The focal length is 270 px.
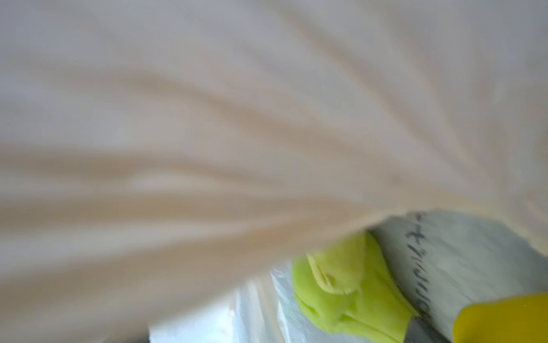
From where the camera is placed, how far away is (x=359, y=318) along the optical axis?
142mm

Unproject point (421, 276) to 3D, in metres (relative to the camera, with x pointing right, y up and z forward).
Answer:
(0.081, -0.054, 0.145)

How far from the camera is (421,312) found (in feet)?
0.50

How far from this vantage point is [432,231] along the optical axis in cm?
12.9

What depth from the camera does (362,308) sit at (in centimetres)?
14.0

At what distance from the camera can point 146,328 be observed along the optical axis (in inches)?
7.39

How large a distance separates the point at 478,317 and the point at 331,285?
6.3 cm

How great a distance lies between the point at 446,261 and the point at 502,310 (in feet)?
0.14

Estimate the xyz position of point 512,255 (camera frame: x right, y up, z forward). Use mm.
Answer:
(92, -30, 102)

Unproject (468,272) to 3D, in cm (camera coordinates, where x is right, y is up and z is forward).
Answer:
(8.9, -4.3, 12.0)

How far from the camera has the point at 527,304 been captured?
84mm

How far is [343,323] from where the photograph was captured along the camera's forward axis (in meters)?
0.14

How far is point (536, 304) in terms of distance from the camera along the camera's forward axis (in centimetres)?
8.3

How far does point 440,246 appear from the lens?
0.423 ft
